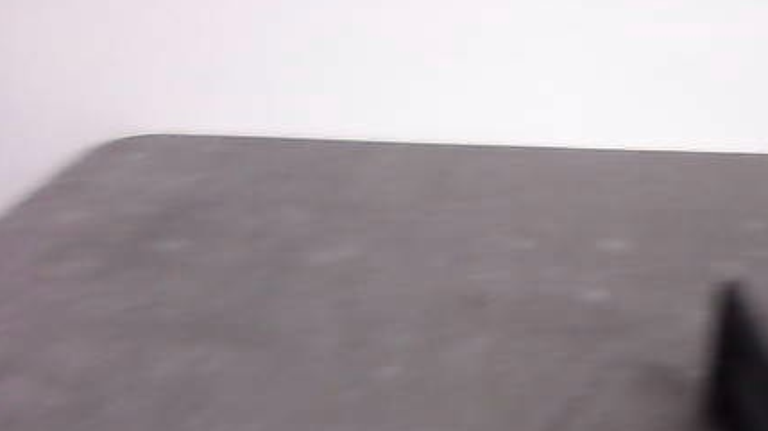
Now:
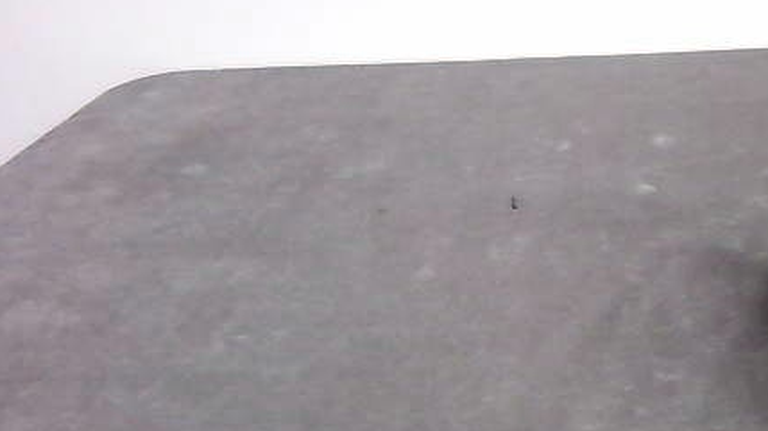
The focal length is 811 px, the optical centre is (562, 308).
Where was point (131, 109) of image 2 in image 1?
[111, 173]
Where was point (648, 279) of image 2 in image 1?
[594, 391]
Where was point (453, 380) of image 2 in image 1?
out of view
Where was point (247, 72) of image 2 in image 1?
[226, 140]
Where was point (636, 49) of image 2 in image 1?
[597, 146]
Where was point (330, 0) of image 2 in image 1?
[312, 81]
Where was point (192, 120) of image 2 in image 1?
[171, 190]
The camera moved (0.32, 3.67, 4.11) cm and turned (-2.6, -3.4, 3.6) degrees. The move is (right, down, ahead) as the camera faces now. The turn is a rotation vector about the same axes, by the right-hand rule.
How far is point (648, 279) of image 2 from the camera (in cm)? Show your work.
In image 1: (594, 391)
Lens distortion: small
Corrected for the turn = (594, 391) rotated by (2.6, 3.4, -3.6) degrees = (646, 351)
Shift in y = 351 − 279 = 72 px
Pixels from centre = 351 − 308 = 43 px
Depth = (focal length × move down − pixels from centre × move ahead) / shift = (811 × 3.67 − 43 × 4.11) / 72 = (2976.37 − 176.73) / 72 = 2799.64 / 72 = 38.9 cm
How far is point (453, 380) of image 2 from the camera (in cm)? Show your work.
In image 1: out of view, so can't triangulate
Estimated depth ≈ 33.3 cm
